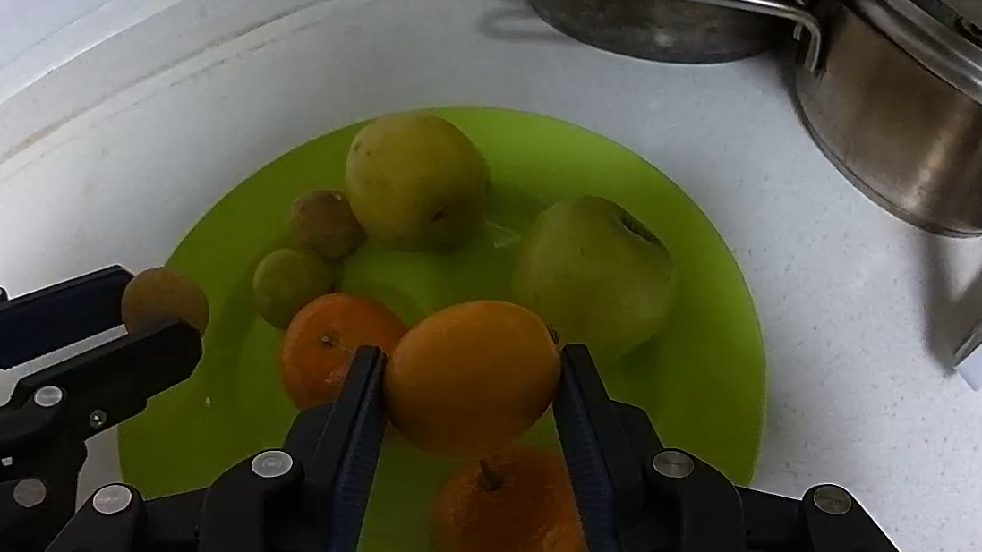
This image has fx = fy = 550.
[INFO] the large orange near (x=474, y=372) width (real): 1.5 inches
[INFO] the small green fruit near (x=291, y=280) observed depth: 7.1 inches
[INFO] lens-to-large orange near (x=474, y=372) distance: 4.0 inches
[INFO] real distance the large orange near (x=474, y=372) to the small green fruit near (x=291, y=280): 3.9 inches
